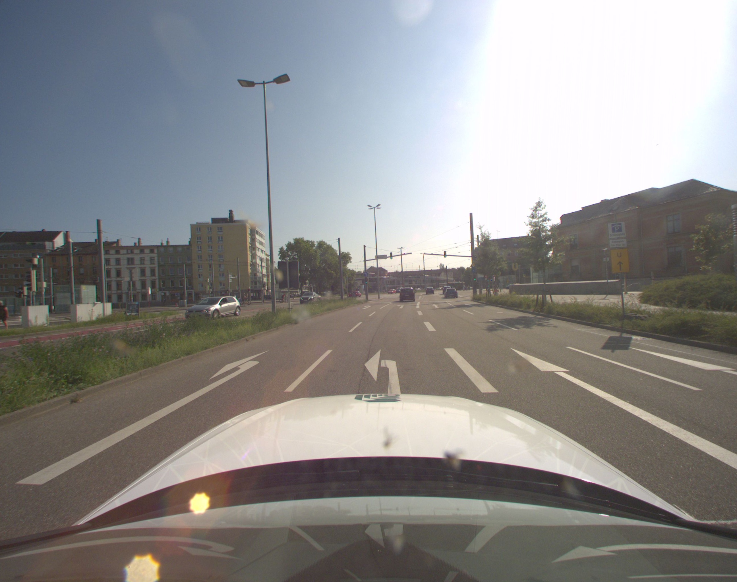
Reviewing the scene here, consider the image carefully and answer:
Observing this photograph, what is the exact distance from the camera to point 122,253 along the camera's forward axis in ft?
254

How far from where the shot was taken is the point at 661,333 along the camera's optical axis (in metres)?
7.97

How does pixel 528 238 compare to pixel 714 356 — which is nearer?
pixel 714 356

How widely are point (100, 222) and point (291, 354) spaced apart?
881 inches

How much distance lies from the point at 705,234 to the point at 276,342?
25318 millimetres

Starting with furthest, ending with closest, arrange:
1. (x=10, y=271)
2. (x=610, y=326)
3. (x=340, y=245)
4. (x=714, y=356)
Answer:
(x=10, y=271) > (x=340, y=245) > (x=610, y=326) > (x=714, y=356)

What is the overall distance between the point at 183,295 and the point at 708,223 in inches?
3855

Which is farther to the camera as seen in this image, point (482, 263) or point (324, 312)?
point (482, 263)

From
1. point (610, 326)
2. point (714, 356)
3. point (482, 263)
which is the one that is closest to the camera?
point (714, 356)

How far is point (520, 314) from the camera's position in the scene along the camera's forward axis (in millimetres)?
14985

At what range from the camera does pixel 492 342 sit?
774 cm

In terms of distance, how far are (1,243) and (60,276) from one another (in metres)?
18.2

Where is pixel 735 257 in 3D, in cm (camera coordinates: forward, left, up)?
(1142, -1496, 131)

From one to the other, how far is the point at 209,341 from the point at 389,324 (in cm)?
704

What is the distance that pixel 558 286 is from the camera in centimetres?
3143

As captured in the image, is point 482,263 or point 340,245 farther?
point 340,245

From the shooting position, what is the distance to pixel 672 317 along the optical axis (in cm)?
776

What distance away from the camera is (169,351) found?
20.4ft

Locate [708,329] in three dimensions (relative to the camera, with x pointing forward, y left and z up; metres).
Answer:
(6.91, -8.39, -0.99)

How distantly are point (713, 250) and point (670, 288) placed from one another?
21.5ft

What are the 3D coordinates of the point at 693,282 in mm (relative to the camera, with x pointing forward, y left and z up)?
(13298, -15426, 303)

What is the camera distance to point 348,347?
7463mm

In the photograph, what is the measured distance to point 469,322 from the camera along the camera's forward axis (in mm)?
12362
